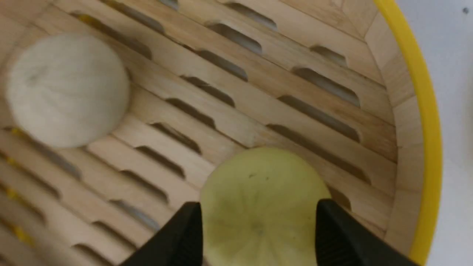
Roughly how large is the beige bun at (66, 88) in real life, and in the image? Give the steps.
True size ≈ 5.2 cm
Opposite edges: (44, 38), (90, 142)
Size in the image = √((90 − 44)² + (142 − 38)²) = 114 px
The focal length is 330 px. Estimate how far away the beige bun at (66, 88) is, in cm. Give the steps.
Distance = focal length × true size ÷ size in the image = 330 × 5.2 ÷ 114 = 15.1 cm
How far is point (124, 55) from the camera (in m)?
0.179
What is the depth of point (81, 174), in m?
0.174
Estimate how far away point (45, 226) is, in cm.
17.4
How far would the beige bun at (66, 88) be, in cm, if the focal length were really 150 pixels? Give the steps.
Distance = focal length × true size ÷ size in the image = 150 × 5.2 ÷ 114 = 6.8 cm
